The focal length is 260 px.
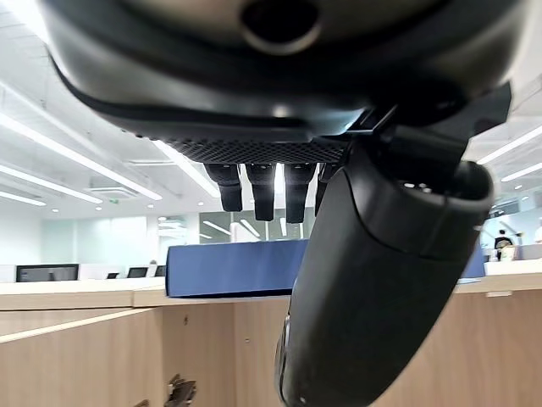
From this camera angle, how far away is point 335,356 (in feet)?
0.24

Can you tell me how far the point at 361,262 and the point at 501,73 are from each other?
0.152ft

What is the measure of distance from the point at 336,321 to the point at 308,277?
1.6 centimetres

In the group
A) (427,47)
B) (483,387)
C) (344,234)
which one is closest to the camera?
(427,47)

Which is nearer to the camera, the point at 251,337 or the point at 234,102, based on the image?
the point at 234,102

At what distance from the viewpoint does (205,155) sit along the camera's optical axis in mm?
85

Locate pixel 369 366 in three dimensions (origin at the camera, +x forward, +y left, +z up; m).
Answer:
(0.070, -0.024, -0.042)

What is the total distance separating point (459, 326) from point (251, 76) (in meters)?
0.51

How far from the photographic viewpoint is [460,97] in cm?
5.1

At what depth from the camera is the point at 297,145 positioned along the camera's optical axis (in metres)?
0.07

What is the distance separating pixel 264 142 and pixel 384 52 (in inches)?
1.32

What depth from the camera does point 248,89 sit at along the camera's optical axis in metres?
0.05

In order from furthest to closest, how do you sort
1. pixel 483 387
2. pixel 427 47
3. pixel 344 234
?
pixel 483 387, pixel 344 234, pixel 427 47

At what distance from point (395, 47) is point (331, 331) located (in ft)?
0.22

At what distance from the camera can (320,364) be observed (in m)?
0.08

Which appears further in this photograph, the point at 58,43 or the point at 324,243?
the point at 324,243

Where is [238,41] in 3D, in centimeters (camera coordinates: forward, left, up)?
(4.3, 0.7, 2.9)

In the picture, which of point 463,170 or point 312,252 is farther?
point 312,252

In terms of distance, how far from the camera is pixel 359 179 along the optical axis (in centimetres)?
5.8

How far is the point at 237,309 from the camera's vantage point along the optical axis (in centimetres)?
44.7

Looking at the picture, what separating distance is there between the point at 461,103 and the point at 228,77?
0.05 meters

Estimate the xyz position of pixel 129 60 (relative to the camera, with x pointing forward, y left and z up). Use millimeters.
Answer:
(46, 28, 27)

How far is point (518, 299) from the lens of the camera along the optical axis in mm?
405
